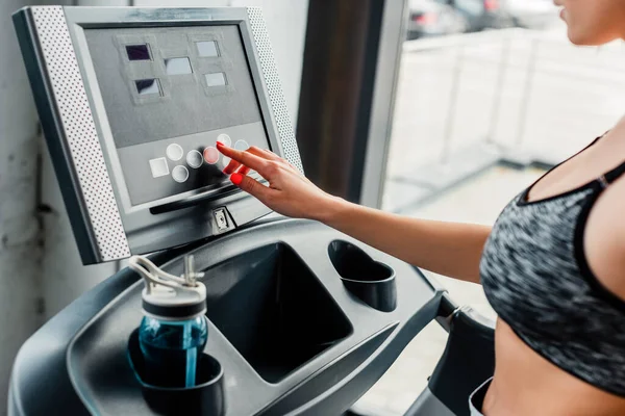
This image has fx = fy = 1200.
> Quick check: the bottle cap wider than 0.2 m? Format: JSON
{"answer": false}
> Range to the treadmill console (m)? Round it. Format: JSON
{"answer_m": 1.7}
